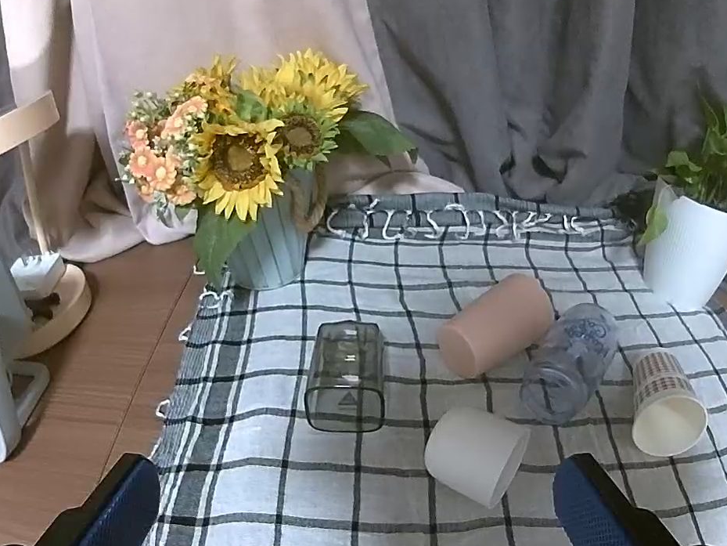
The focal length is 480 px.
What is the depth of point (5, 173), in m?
0.647
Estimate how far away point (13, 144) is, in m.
0.385
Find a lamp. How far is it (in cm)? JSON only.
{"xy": [48, 291], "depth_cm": 54.2}
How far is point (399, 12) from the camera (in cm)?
51.9
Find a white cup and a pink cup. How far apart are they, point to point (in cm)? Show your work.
White cup: at (475, 457), depth ~ 32.6 cm
Pink cup: at (494, 335), depth ~ 44.1 cm
Offset in the image plane ~ 9.5 cm
Depth offset = 44.1 - 32.6 = 11.5 cm
Total distance = sqrt(offset in the image plane**2 + depth offset**2) = sqrt(9.5**2 + 11.5**2) = 14.9 cm
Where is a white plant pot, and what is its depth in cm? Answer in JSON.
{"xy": [694, 251], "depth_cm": 47.7}
